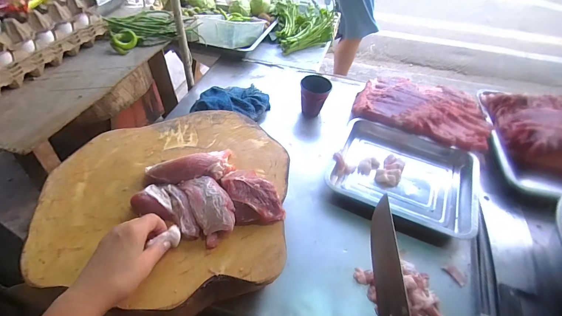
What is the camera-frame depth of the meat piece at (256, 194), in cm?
48.3
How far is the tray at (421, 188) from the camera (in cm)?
66.9
